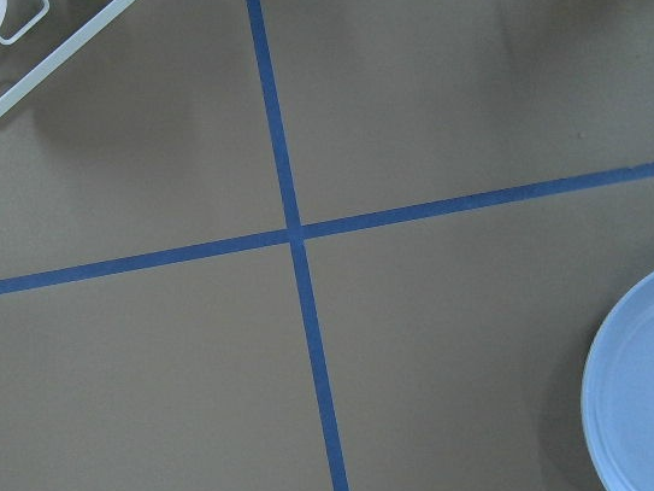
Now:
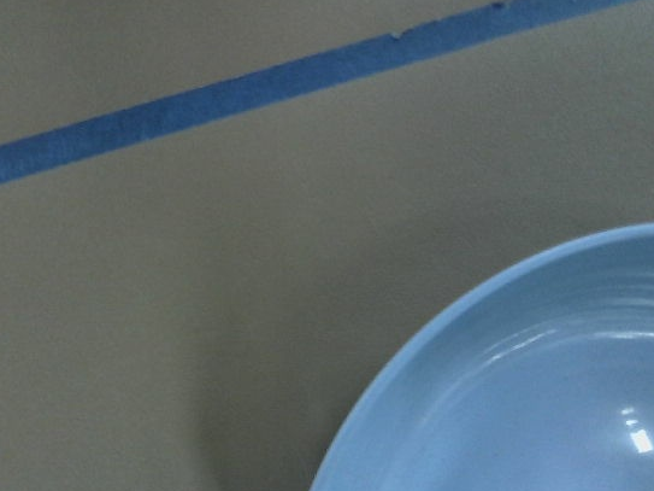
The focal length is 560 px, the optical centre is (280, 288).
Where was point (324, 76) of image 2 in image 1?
[599, 181]
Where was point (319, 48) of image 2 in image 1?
[598, 170]
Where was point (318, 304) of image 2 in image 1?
[589, 272]
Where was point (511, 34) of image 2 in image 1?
out of view
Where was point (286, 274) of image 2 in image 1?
[576, 258]
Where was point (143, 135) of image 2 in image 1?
[524, 197]
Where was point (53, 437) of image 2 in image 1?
[475, 310]
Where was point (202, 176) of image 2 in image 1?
[545, 215]
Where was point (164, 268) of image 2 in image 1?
[526, 249]
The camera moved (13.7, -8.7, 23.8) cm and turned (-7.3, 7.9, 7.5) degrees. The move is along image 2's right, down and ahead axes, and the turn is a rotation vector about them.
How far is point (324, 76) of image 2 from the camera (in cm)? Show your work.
Same point in image 1: (599, 181)
Lens distortion: small
With the camera's turn undone = (599, 181) rotated by (7.3, -7.9, -7.5) degrees = (493, 79)
Shift in x = 493 - 324 = 169 px
Pixels from centre = 493 - 280 = 213 px
Depth = (focal length * move right - pixels from centre * move ahead) / shift = (560 * 13.7 - 213 * 23.8) / 169 = (7672 - 5069.4) / 169 = 2602.6 / 169 = 15.4 cm
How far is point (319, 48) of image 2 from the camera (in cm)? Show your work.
Same point in image 1: (598, 170)
Lens distortion: small
With the camera's turn undone = (598, 170) rotated by (7.3, -7.9, -7.5) degrees = (491, 68)
Shift in x = 491 - 319 = 172 px
Pixels from centre = 491 - 280 = 211 px
Depth = (focal length * move right - pixels from centre * move ahead) / shift = (560 * 13.7 - 211 * 23.8) / 172 = (7672 - 5021.8) / 172 = 2650.2 / 172 = 15.4 cm
